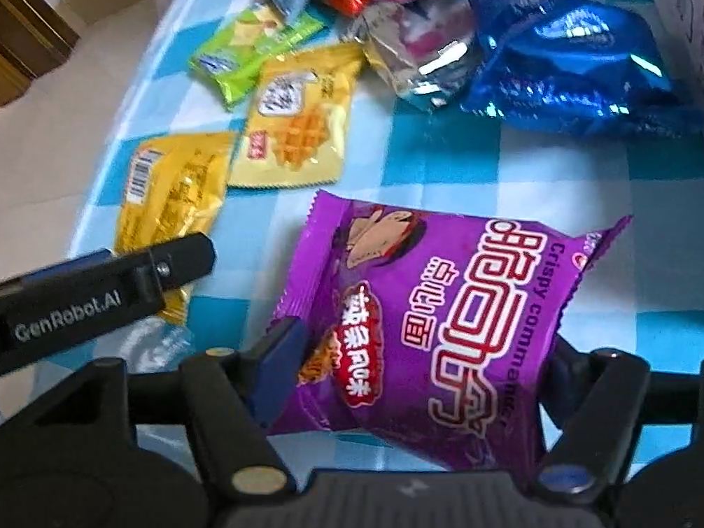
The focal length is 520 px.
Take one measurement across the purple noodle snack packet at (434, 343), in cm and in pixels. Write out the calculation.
Physical size ≈ 6.0 cm
Edges: (412, 450), (461, 215)
Size in the image = sqrt((461 - 412)^2 + (450 - 215)^2) = 240 px
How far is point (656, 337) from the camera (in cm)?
16.8
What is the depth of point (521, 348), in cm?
10.8
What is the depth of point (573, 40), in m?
0.177
